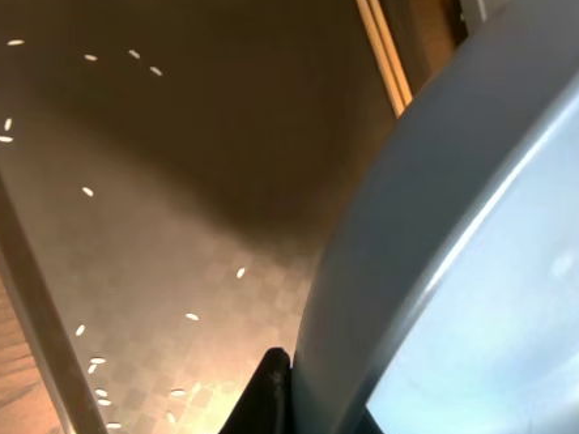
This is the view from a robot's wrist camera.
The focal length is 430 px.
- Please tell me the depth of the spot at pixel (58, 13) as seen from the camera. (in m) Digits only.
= 0.247
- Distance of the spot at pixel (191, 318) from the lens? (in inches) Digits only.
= 10.4
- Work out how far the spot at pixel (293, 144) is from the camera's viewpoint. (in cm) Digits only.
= 29.0
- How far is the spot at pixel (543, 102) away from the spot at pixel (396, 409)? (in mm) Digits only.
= 100
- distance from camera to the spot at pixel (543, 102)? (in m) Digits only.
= 0.048
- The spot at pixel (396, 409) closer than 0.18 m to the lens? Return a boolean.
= true
